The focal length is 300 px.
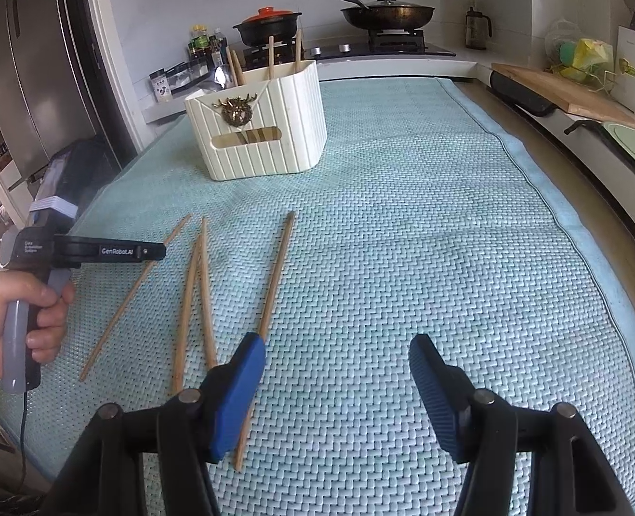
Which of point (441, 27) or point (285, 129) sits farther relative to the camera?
point (441, 27)

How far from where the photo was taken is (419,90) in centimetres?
57.6

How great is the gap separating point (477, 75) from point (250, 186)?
2.236 ft

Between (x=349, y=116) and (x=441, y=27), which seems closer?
(x=349, y=116)

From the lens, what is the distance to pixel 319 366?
186 mm

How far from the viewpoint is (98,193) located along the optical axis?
48.2cm

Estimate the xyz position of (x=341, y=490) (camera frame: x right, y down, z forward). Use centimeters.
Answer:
(1.1, 12.8, 12.6)

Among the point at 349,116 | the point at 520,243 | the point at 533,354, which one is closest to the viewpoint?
the point at 533,354

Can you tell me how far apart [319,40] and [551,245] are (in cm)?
128.5

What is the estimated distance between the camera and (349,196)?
0.304 meters

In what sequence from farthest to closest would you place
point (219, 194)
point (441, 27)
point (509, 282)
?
point (441, 27) > point (219, 194) > point (509, 282)

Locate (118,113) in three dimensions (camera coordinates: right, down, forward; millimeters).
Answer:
(-653, -464, 716)

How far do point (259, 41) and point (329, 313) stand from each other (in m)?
1.033

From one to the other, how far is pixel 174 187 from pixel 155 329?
0.264 m

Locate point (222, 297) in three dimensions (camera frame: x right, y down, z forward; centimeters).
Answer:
(-7.9, 3.3, 23.7)

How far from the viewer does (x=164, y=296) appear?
25.5 centimetres

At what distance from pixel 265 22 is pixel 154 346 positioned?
1.022 metres

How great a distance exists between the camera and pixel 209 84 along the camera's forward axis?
0.361 metres

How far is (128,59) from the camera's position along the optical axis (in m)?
0.658

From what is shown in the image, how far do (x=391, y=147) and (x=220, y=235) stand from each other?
0.249 m

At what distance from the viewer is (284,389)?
178mm

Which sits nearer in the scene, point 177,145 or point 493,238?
point 493,238

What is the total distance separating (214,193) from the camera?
0.375 m
